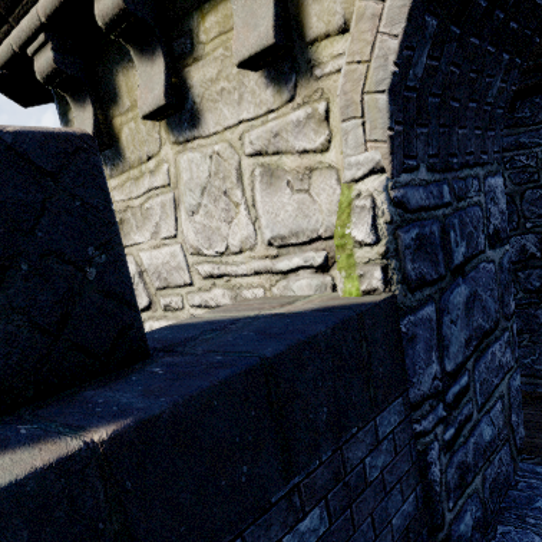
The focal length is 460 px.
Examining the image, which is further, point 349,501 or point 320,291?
point 320,291

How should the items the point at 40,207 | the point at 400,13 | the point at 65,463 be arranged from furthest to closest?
the point at 400,13, the point at 40,207, the point at 65,463

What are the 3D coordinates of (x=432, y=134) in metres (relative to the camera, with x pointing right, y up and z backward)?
(0.97, 0.80, -2.89)

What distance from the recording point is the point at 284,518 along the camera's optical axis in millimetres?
1684

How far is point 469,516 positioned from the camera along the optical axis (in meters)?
3.07

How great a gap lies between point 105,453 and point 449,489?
8.16ft

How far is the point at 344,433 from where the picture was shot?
204 cm

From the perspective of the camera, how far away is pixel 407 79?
8.32ft

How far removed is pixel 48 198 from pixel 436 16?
209 centimetres

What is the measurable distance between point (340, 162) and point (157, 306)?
2255 millimetres

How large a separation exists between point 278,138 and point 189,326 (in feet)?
4.26

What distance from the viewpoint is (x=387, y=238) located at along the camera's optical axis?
250cm

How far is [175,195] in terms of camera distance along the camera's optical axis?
374 centimetres

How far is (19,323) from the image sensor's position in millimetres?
1653

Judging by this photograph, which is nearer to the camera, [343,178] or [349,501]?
[349,501]

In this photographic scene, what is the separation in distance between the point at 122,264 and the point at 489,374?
9.75 feet

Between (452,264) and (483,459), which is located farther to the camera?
(483,459)

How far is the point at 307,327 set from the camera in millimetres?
2031

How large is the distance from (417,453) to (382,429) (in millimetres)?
481

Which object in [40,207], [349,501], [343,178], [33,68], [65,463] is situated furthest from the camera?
[33,68]

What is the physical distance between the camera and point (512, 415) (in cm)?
400

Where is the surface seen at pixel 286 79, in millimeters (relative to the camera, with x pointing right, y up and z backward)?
(91, 1106, -2903)

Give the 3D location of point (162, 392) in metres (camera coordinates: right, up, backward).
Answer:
(-0.36, -0.40, -1.47)
